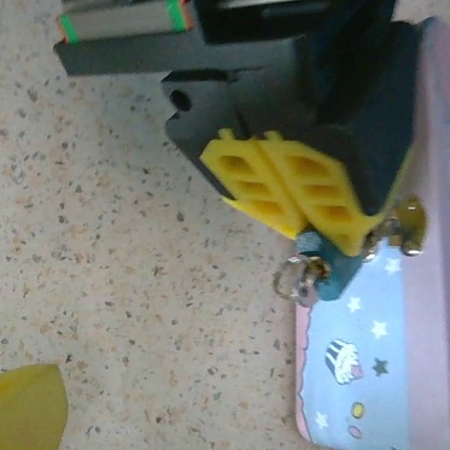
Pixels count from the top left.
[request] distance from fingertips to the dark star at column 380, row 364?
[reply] I'd put it at 9.7 centimeters.
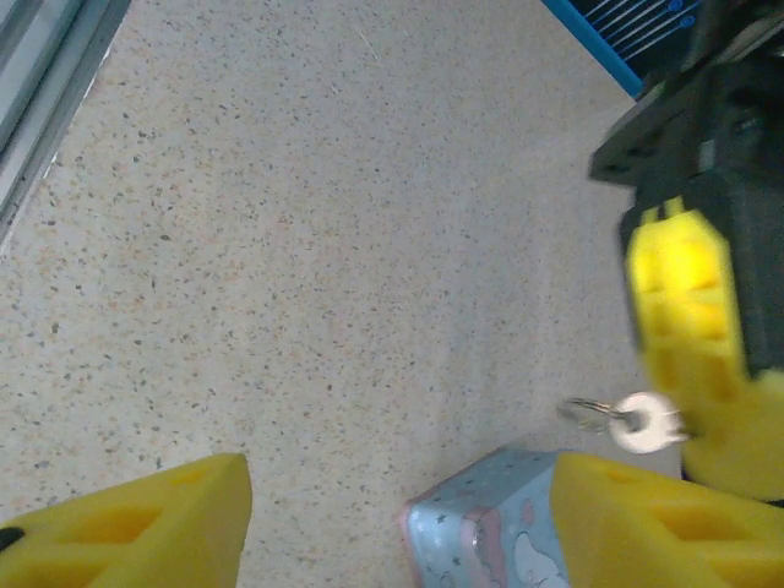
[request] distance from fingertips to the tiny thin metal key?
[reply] I'd put it at 5.8 centimeters.
